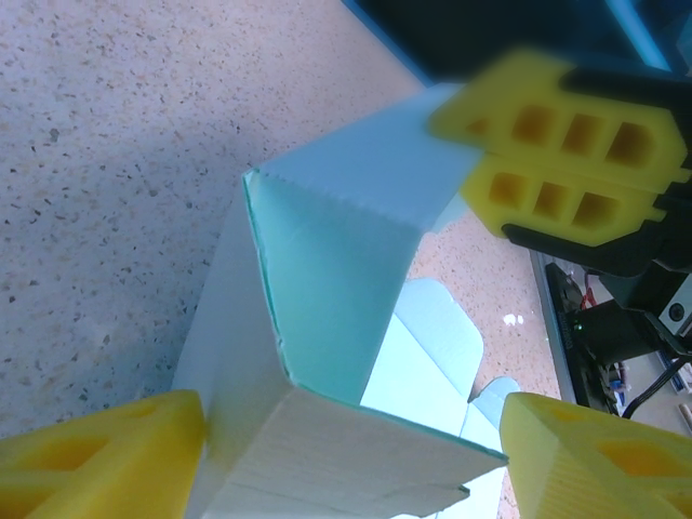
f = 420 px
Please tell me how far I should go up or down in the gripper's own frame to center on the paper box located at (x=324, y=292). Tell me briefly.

About 30 millimeters up.

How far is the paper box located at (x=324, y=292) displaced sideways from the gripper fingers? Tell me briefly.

Maybe 5 millimeters left.

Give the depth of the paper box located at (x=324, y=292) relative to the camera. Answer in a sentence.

The depth is 82 millimeters.

